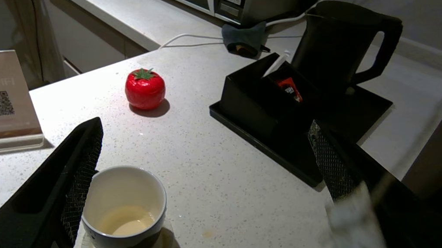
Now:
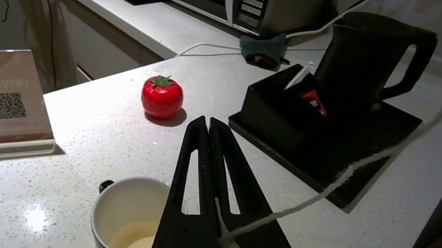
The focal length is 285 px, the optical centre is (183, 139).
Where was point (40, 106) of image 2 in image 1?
[27, 103]
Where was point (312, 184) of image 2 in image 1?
[287, 166]
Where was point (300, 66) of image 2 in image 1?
[277, 55]
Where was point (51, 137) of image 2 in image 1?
[39, 132]
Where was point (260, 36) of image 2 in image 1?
[242, 25]
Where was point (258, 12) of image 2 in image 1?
[238, 2]
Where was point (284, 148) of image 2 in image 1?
[261, 134]
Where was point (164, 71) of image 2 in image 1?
[147, 63]
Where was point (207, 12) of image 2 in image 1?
[189, 2]
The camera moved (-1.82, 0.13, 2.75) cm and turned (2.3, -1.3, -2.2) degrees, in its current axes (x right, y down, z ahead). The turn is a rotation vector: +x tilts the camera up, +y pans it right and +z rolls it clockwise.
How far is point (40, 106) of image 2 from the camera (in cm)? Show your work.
In image 1: (27, 103)
Lens distortion: small
Corrected for the turn = (27, 103) rotated by (-2.3, 1.3, 2.2) degrees = (37, 109)
Shift in x = 37 - 40 = -3 px, too small to triangulate
Depth ≈ 41.3 cm
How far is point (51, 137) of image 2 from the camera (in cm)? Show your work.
In image 1: (39, 132)
Lens distortion: small
Corrected for the turn = (39, 132) rotated by (-2.3, 1.3, 2.2) degrees = (47, 138)
Shift in x = 47 - 51 = -4 px, too small to triangulate
Depth ≈ 45.3 cm
